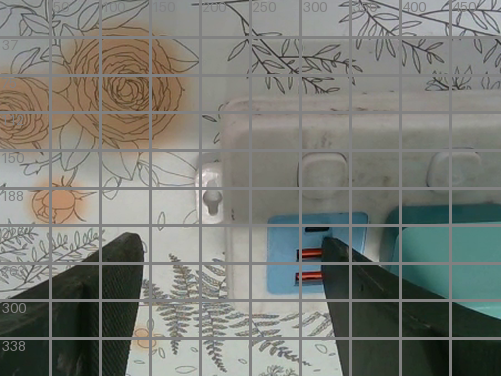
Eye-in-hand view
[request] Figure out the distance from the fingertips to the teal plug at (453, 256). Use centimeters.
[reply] 6.9
